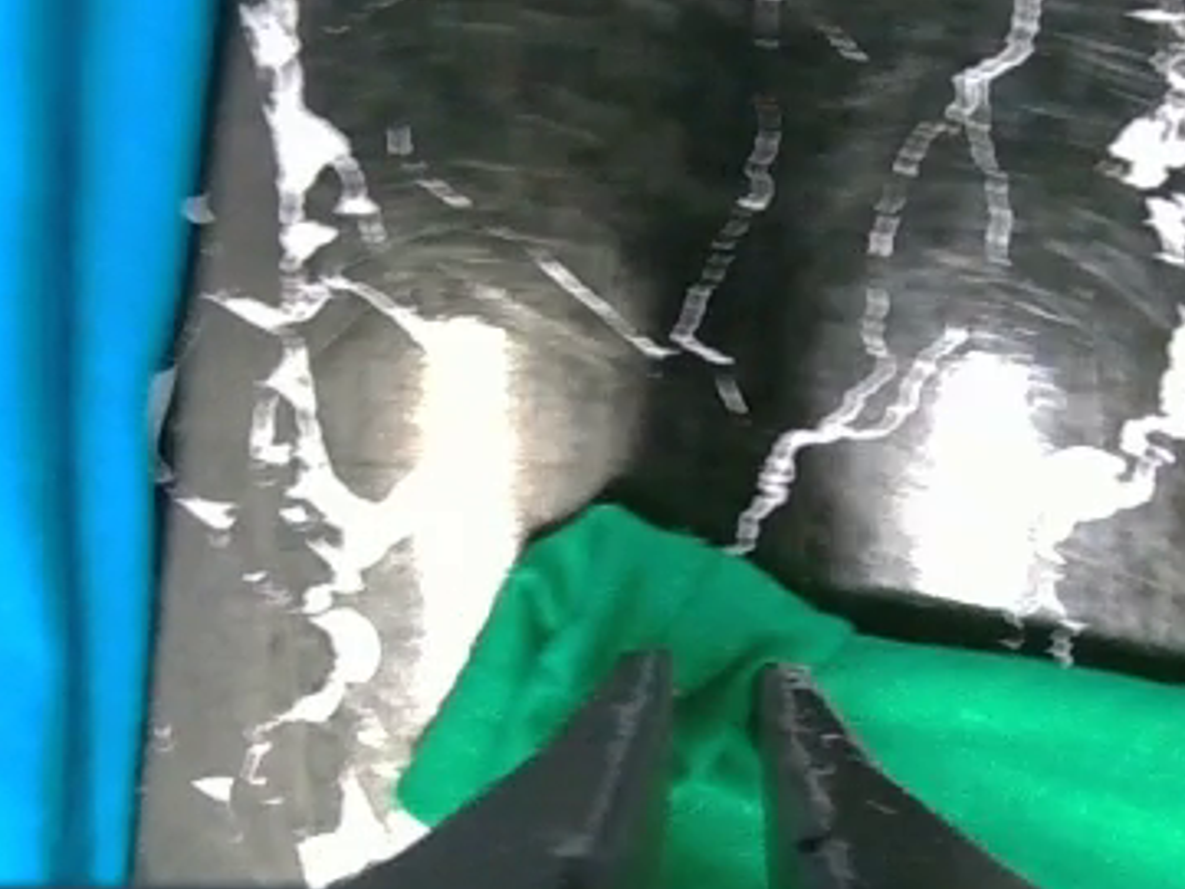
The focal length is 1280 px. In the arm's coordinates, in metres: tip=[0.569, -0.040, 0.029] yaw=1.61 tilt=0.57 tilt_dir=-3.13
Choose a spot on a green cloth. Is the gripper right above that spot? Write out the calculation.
Green cloth: at (1143, 798)
Where the gripper would land: (713, 678)
Gap right in the picture: about 0.051 m
Gap up in the picture: about -0.015 m
Picture right, in the arm's axes = (cos(yaw), sin(yaw)) = (cos(1.61), sin(1.61)) = (-0.039, 0.999)
Picture up, in the arm's axes = (-sin(yaw), cos(yaw)) = (-0.999, -0.039)
Move = gap right * picture right + gap up * picture up = 0.051 * (-0.039, 0.999) + (-0.015) * (-0.999, -0.039) = (0.013, 0.052) m
Target = tip + move = (0.569, -0.040) + (0.013, 0.052) = (0.582, 0.012) m
Distance to move = sqrt(0.013^2 + 0.052^2) = 0.054 m
Lined up (within 0.02 m)? 0.054 >= 0.02, so no
